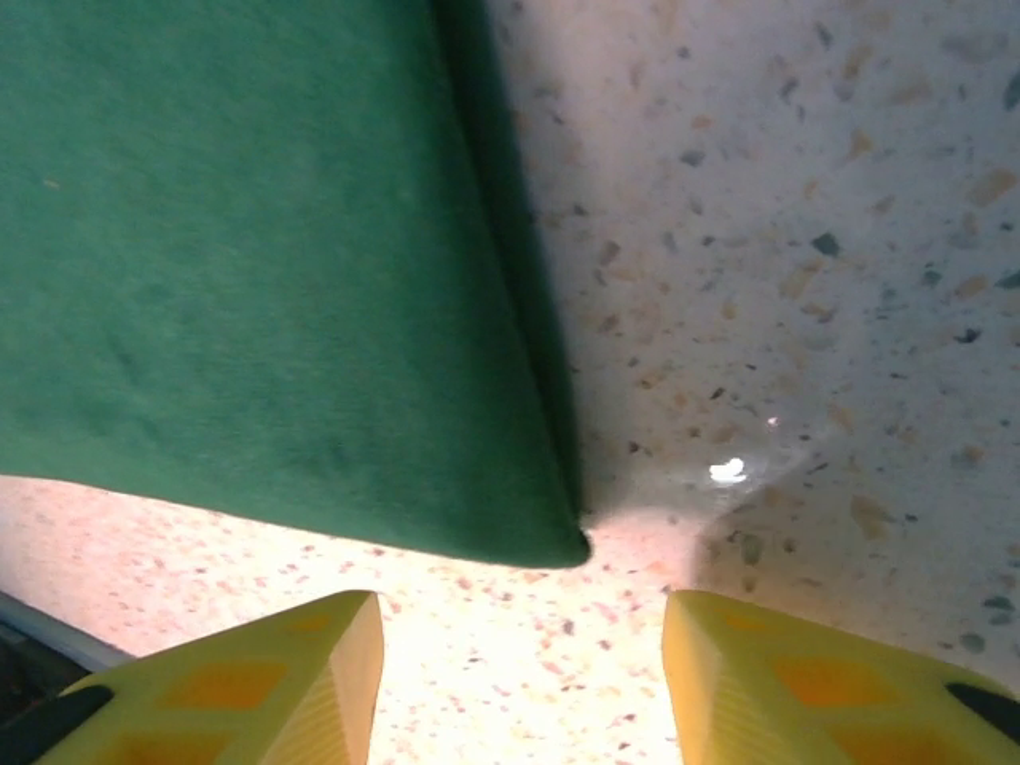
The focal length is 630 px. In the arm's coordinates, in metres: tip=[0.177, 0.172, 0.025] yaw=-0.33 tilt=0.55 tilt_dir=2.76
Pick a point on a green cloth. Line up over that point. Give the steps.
Green cloth: at (263, 325)
Going straight down, the gripper lands at: (561, 571)
Offset right in the image ≈ -0.059 m
Offset up in the image ≈ 0.034 m
Image right, in the arm's axes = (cos(yaw), sin(yaw)) = (cos(-0.33), sin(-0.33)) = (0.946, -0.324)
Image up, in the arm's axes = (-sin(yaw), cos(yaw)) = (0.324, 0.946)
Move = offset right × image right + offset up × image up = -0.059 × (0.946, -0.324) + 0.034 × (0.324, 0.946) = (-0.045, 0.051) m
Target = tip + move = (0.177, 0.172) + (-0.045, 0.051) = (0.132, 0.223) m
Length of the move = √((-0.045)² + 0.051²) = 0.068 m
Lined up already (within 0.02 m)? 0.068 ≥ 0.02, so no
